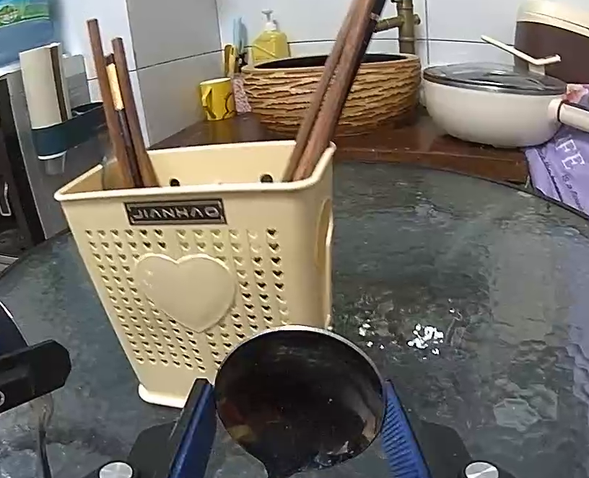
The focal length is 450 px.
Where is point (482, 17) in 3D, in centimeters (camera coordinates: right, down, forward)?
(47.8, -57.9, 97.0)

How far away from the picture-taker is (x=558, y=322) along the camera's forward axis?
1.039 ft

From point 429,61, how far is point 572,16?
41.9 cm

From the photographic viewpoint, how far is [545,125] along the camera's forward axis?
664mm

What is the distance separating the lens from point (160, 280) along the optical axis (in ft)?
0.73

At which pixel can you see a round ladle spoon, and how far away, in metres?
[297, 399], 0.116 metres

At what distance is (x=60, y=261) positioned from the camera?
1.648 ft

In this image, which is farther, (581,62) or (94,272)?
(581,62)

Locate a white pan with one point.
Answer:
[489, 104]

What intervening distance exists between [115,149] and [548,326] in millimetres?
343

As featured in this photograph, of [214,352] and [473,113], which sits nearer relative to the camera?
[214,352]

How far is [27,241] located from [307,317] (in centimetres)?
90.3

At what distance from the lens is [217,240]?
0.20 m

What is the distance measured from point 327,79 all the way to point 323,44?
40.33 inches

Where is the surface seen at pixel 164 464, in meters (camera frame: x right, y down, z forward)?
(-0.027, 0.046, 0.080)

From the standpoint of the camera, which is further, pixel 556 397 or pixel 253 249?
pixel 556 397

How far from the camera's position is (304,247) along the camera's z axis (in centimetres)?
20.0

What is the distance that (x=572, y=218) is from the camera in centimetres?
48.0

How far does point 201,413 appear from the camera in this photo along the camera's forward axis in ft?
0.33
